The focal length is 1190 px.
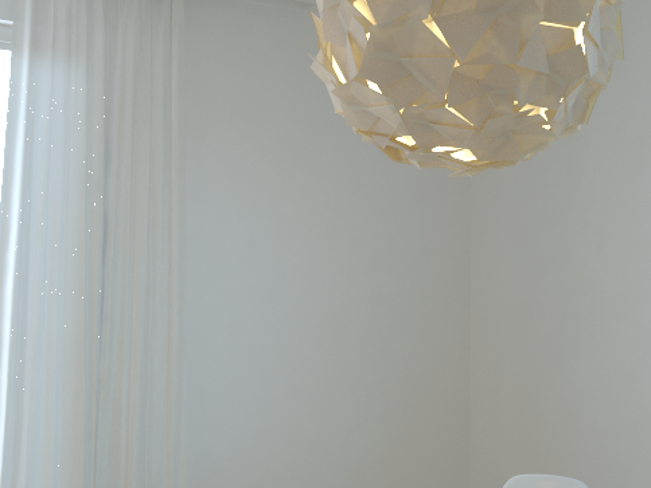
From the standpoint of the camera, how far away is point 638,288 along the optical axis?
14.6 feet

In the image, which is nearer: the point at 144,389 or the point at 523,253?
the point at 144,389

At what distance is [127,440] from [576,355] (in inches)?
69.1

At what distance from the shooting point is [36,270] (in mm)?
4247

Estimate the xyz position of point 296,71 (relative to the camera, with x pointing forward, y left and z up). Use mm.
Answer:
(4978, 122, 719)

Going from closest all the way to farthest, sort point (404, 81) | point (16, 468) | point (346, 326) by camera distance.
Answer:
1. point (404, 81)
2. point (16, 468)
3. point (346, 326)

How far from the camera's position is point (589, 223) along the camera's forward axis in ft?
15.4

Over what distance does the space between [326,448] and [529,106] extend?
2.79 m

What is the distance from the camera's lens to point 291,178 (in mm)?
4916

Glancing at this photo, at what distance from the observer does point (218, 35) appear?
15.8 feet

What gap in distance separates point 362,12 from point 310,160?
8.61 feet

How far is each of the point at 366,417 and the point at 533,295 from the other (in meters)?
0.85

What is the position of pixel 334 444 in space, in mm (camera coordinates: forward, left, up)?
(4905, -33, -821)

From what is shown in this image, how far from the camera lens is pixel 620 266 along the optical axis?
4539 millimetres

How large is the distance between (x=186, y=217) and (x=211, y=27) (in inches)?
31.0

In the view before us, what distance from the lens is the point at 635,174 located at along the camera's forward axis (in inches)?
178

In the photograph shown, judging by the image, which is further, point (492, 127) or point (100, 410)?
point (100, 410)

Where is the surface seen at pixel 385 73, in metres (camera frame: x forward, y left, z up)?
(2.31, -0.11, 0.33)

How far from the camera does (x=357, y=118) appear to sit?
2.45 m

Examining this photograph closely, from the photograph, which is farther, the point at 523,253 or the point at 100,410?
the point at 523,253

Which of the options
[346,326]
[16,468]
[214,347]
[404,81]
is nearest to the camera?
[404,81]

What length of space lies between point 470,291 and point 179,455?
156 centimetres

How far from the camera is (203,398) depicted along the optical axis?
4.63 m
